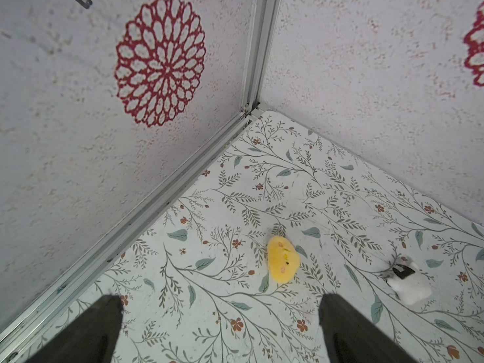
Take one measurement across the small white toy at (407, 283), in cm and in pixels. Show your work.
Real span ≈ 4.6 cm
Opposite edges: (396, 292), (421, 273)
Apparent span = √((421 − 396)² + (292 − 273)²) = 31 px
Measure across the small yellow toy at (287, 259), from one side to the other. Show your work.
Real span ≈ 4.7 cm
Opposite edges: (267, 260), (299, 259)
Apparent span = √((299 − 267)² + (260 − 259)²) = 32 px
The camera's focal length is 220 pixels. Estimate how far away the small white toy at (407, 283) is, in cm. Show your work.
Depth = focal length × real span / apparent span = 220 × 4.6 / 31 = 32.6 cm
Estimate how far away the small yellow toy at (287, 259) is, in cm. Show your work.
Depth = focal length × real span / apparent span = 220 × 4.7 / 32 = 32.3 cm
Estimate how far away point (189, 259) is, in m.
0.34
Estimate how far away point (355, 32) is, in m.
0.38
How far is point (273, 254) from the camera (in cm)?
33.0
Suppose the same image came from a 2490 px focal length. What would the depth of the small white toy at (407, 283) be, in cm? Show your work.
Depth = focal length × real span / apparent span = 2490 × 4.6 / 31 = 369.5 cm
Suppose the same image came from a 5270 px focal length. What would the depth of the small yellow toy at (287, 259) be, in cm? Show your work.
Depth = focal length × real span / apparent span = 5270 × 4.7 / 32 = 774.0 cm
